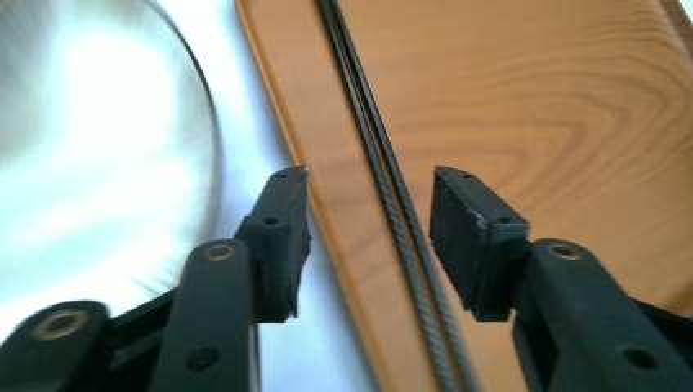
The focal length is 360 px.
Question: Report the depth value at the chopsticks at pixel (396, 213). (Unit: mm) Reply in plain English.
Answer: Maybe 171 millimeters.

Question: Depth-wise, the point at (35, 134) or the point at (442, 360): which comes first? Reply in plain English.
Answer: I'd say the point at (35, 134).

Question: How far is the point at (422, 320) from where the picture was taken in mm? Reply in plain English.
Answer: Looks like 163 millimeters.

